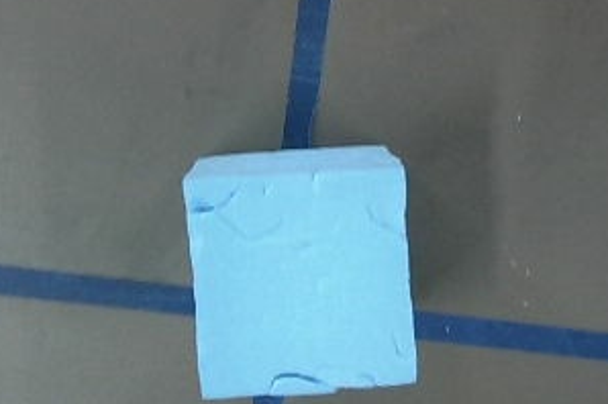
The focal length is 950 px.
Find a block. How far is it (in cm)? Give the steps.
Pixel: (296, 229)
Endpoints: (195, 278), (407, 265)
Apparent span = √((407 − 195)² + (278 − 265)²) = 212 px
Real span ≈ 5.6 cm
Depth = focal length × real span ÷ apparent span = 950 × 5.6 ÷ 212 = 25.1 cm
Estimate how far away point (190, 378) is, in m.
0.317
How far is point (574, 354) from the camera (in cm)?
32.4
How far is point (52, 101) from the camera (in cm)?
29.9
